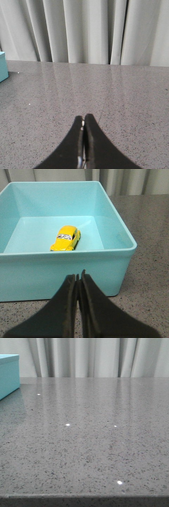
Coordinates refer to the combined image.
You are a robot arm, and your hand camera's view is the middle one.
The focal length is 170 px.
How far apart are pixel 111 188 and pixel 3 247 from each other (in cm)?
48.3

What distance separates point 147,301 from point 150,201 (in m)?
0.454

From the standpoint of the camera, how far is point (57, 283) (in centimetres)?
24.7

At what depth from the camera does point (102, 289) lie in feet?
0.879

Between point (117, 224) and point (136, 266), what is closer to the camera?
point (117, 224)

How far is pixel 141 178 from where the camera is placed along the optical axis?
2.161ft

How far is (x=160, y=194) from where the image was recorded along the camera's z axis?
0.705m

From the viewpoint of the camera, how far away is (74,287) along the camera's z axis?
0.104 m

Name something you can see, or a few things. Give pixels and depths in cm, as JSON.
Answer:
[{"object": "yellow beetle", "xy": [66, 238], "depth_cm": 35.3}, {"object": "blue box", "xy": [46, 271], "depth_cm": 22.7}]

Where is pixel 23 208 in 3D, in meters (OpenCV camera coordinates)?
(-0.173, -0.128, 0.481)

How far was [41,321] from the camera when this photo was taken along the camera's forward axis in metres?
0.062

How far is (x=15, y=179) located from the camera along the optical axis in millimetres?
591

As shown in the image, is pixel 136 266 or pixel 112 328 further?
pixel 136 266

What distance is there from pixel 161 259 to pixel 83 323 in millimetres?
311

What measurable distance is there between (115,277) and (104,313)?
18.4 cm

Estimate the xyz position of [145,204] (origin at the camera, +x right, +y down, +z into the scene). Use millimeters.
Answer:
(212, -170, 605)

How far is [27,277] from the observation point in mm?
233

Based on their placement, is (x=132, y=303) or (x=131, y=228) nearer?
(x=132, y=303)
